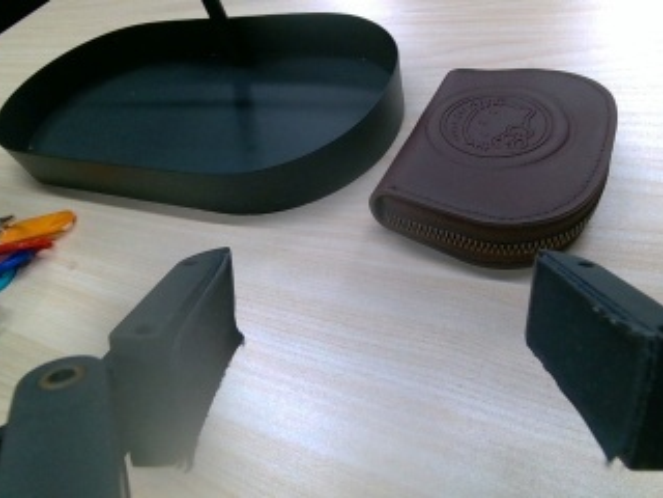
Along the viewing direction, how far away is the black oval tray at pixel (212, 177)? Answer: 8.7 inches
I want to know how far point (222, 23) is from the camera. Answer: 12.4 inches
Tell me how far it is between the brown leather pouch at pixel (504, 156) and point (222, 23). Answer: 9.1 inches
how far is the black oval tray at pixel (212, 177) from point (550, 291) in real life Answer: 6.8 inches
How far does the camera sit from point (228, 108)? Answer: 12.0 inches
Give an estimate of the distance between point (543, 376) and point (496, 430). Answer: 1.0 inches
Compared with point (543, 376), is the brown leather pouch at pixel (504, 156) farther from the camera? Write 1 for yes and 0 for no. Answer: 1
